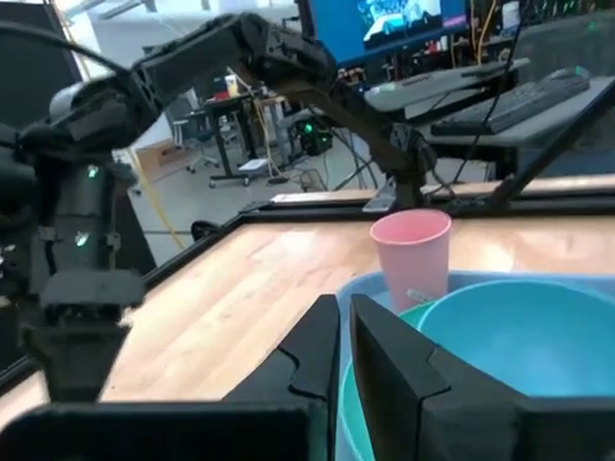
The spot at pixel [137, 334] has a depth from the camera of 23 inches.
The spot at pixel [460, 245] has a depth from the camera of 24 inches.
The spot at pixel [52, 119] has a depth from the camera of 13 inches.
The spot at pixel [92, 116] has a depth from the camera of 13 inches.
The spot at pixel [366, 388] has a depth from the camera of 3 inches.
The spot at pixel [310, 65] has a depth from the camera of 20 inches.
The range from the camera to the spot at pixel [569, 139] is 23 inches.
The actual distance between the spot at pixel [569, 139] and the spot at pixel [460, 245] is close to 8 inches.
